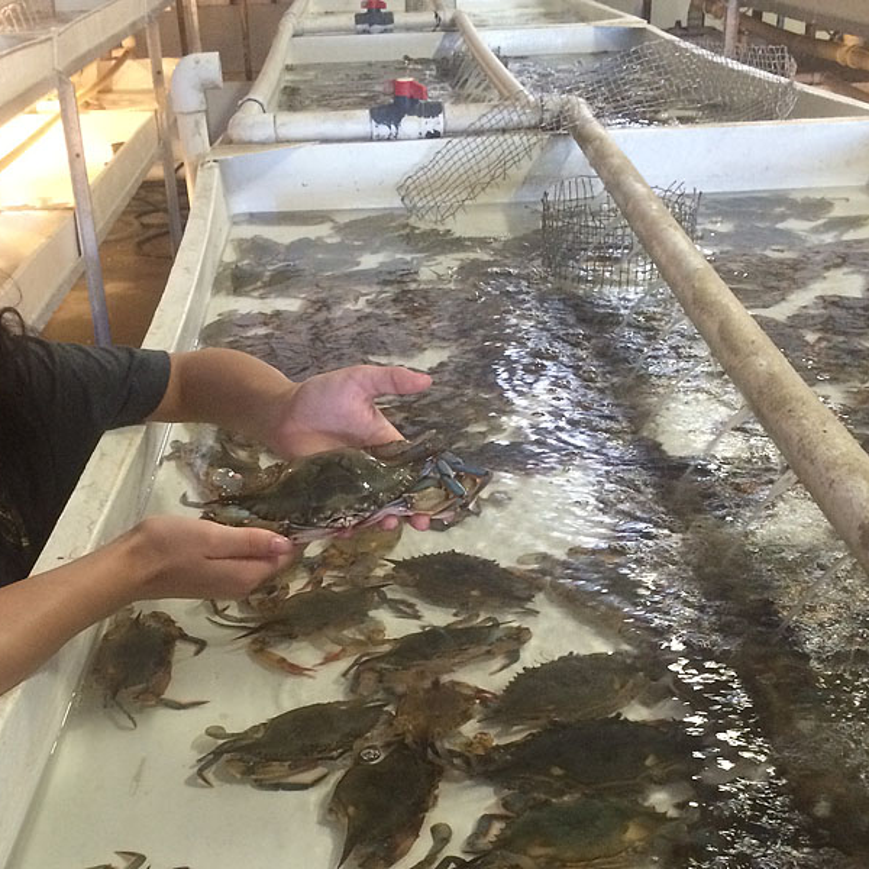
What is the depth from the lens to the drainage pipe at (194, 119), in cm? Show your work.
Edges: (190, 54), (190, 204)
True size across the view ≈ 25.5 cm
Size in pixels = 204 - 54 = 150 px
Focal length ≈ 970 px
Distance from the camera = focal length · true size / size in pixels = 970 · 25.5 / 150 = 164.9 cm
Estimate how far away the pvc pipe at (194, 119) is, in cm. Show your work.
Edges: (218, 53), (190, 203)
True size across the view ≈ 26.0 cm
Size in pixels = √((218 - 190)² + (203 - 53)²) = 153 px
Distance from the camera = focal length · true size / size in pixels = 970 · 26.0 / 153 = 164.8 cm
